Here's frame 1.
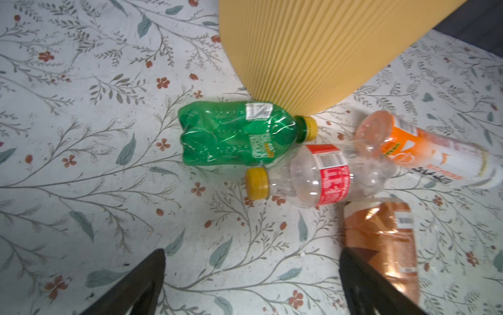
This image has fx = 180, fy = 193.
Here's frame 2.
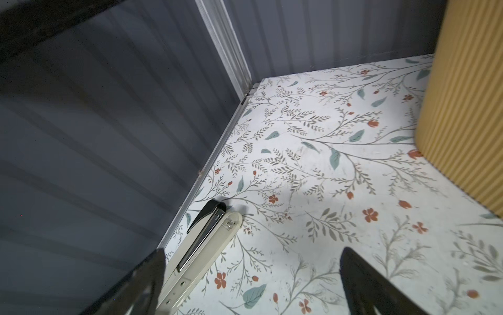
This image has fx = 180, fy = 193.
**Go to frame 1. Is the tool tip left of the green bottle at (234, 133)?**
No.

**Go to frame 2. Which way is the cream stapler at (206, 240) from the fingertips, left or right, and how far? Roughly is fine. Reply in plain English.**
Looks like 0.06 m left.

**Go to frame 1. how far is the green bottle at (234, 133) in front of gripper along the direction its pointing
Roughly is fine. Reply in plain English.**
0.11 m more.

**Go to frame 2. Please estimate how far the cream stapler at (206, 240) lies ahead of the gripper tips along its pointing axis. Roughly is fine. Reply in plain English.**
Something like 0.11 m.

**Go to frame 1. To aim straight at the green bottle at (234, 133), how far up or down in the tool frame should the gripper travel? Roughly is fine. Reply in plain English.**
It's 0.03 m up.

